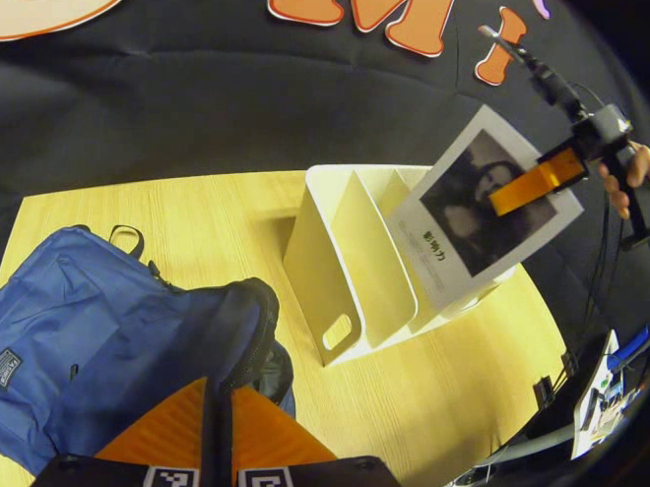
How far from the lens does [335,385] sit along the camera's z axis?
402mm

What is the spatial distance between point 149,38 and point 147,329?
1.405 ft

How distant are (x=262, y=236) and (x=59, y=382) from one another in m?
0.416

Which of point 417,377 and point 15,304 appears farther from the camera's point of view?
point 417,377

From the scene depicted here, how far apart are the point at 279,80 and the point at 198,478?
0.547 m

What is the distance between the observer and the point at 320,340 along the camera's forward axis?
16.75 inches

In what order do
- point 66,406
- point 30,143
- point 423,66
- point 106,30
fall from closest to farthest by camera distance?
point 66,406
point 106,30
point 30,143
point 423,66

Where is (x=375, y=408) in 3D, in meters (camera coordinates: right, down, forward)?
(0.096, 0.260, 0.399)

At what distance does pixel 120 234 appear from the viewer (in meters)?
0.452

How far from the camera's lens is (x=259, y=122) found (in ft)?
1.726

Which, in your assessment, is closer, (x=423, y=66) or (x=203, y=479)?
(x=203, y=479)

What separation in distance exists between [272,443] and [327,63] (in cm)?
55.7

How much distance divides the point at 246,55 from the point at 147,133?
0.741 feet

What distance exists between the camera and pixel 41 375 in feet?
0.638

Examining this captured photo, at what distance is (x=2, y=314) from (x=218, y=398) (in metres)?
0.306

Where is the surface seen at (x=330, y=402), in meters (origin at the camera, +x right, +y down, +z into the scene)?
(0.026, 0.240, 0.382)

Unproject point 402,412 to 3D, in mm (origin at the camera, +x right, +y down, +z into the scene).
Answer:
(143, 276, 408)

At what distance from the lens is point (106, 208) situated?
0.475 m

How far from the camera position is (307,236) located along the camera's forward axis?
0.435 m

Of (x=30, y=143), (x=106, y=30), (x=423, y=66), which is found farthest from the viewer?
(x=423, y=66)

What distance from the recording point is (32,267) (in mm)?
247

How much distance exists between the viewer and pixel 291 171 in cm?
69.0

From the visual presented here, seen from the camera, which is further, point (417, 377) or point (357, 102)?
point (357, 102)
